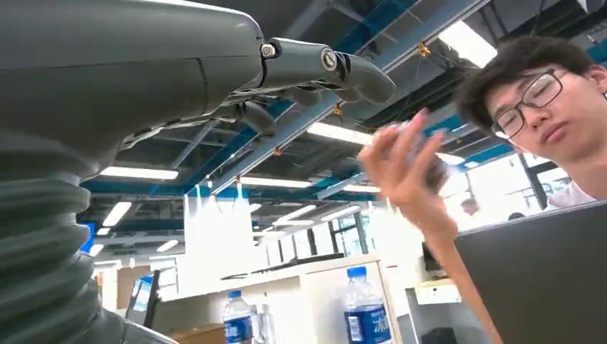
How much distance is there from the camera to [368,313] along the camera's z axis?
469mm

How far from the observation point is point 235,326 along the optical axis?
70.8 centimetres

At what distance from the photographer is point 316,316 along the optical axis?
0.498m
